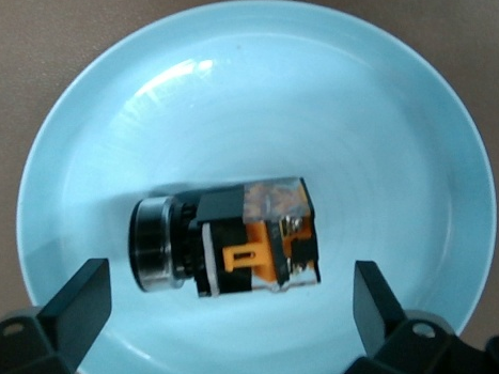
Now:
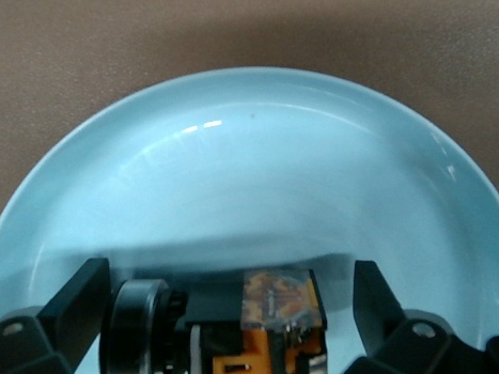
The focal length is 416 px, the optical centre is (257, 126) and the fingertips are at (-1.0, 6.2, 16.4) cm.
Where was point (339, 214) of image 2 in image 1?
[326, 132]
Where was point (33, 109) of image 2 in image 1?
[42, 60]
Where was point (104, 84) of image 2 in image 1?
[103, 31]
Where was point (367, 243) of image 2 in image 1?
[352, 159]
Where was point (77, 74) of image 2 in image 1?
[77, 24]
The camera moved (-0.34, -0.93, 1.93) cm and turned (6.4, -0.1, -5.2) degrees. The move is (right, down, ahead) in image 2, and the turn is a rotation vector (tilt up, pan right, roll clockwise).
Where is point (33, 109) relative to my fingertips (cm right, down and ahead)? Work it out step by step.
Match in image 1: (42, 60)
Lens distortion: small
Without the rotation = (42, 60) rotated by (-6.4, 0.1, 5.2) degrees = (51, 88)
Parallax in y = 88 - 109 = -21 px
Pixels from centre = 88 - 126 = -38 px
Depth = (focal length * move down - pixels from centre * move ahead) / parallax = (416 * (-0.93) - (-38) * 1.93) / (-21) = (-386.88 - (-73.34)) / (-21) = -313.54 / (-21) = 14.9 cm
Right of the camera = (x - centre x) * depth / focal length = (33 - 257) * 14.9 / 416 = -8.0 cm
Down from the camera = (y - centre y) * depth / focal length = (109 - 126) * 14.9 / 416 = -0.6 cm
From the fingertips = (right, down, depth) - fingertips = (-8.0, -0.6, 14.9) - (-1.0, 6.2, 16.4) = (-7.0, -6.8, -1.5) cm
Would the fingertips close on that exact spot? no
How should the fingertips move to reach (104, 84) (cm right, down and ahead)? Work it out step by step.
Match in image 1: (103, 31)
Lens distortion: small, but the shift is too small to rely on once the turn is undone
Depth by eye ≈ 14.5 cm
Right of the camera = (x - centre x) * depth / focal length = (104 - 257) * 14.5 / 416 = -5.3 cm
Down from the camera = (y - centre y) * depth / focal length = (84 - 126) * 14.5 / 416 = -1.5 cm
From the fingertips = (right, down, depth) - fingertips = (-5.3, -1.5, 14.5) - (-1.0, 6.2, 16.4) = (-4.3, -7.7, -1.9) cm
Would the fingertips close on that exact spot? no
